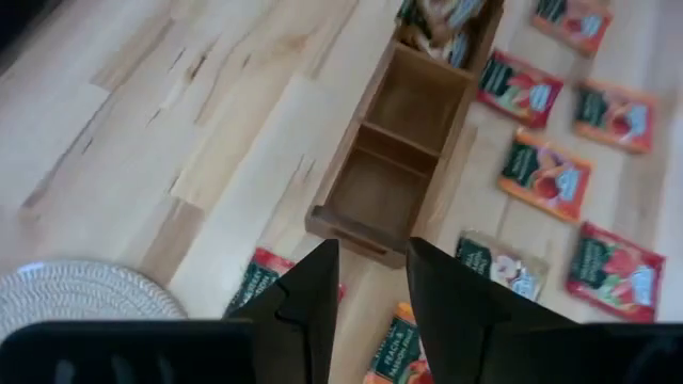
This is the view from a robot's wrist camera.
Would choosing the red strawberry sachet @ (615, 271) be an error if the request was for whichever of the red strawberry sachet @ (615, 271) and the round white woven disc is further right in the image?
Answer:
no
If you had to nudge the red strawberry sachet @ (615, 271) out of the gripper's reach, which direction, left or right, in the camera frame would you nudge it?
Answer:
right
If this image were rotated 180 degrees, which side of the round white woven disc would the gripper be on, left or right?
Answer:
left
